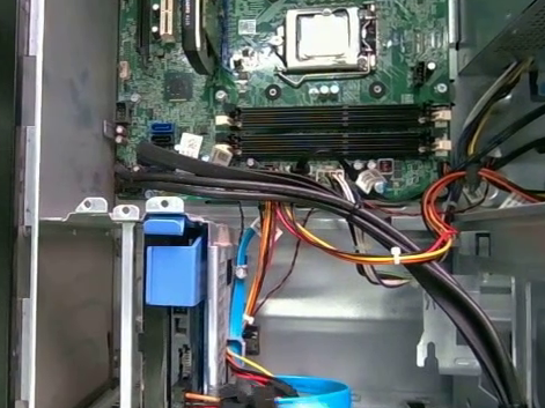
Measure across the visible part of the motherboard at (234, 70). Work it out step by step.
Actual size ≈ 24.3 cm
Edge pixels: (118, 70), (448, 70)
Apparent size = 448 − 118 = 330 px
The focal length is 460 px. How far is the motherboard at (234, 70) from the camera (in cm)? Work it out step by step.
Distance = focal length × actual size ÷ apparent size = 460 × 24.3 ÷ 330 = 33.9 cm
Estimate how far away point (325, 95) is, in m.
0.335
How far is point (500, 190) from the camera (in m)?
0.317
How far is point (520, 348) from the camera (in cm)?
22.6
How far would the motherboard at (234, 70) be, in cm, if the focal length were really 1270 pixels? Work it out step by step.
Distance = focal length × actual size ÷ apparent size = 1270 × 24.3 ÷ 330 = 93.5 cm
